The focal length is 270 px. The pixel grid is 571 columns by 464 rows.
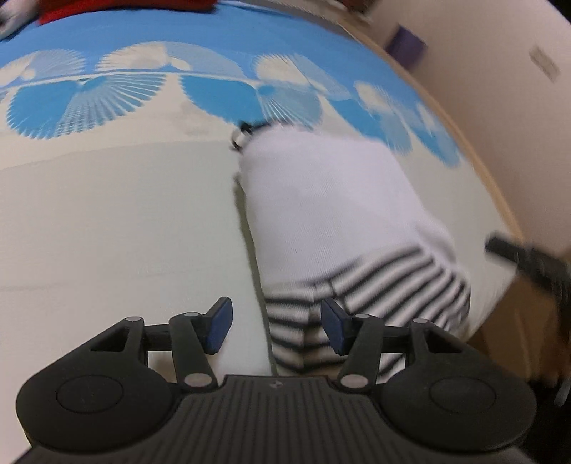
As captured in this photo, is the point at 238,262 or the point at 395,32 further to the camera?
the point at 395,32

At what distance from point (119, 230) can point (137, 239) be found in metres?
0.020

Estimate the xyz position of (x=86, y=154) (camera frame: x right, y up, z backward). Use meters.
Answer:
(-0.216, 0.095, -0.228)

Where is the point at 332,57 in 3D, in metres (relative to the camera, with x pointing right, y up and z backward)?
(0.169, 0.569, -0.676)

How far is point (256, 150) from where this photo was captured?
0.721 ft

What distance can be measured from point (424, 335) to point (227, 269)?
178 millimetres

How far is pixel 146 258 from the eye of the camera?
0.665ft

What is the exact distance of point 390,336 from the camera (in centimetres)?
9.1

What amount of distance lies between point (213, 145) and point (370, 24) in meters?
1.542

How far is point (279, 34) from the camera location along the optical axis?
2.060ft

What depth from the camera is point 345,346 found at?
0.099m

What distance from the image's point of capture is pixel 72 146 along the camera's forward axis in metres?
0.224

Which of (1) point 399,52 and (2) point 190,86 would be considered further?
(1) point 399,52

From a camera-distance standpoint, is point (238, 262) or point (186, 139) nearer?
point (238, 262)

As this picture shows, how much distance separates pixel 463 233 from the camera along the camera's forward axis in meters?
0.463

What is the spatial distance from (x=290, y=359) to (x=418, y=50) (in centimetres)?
161.8

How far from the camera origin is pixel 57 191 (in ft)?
0.641

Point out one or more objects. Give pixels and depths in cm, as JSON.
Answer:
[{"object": "blue-and-cream fan-patterned mat", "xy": [118, 213], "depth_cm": 21.2}]
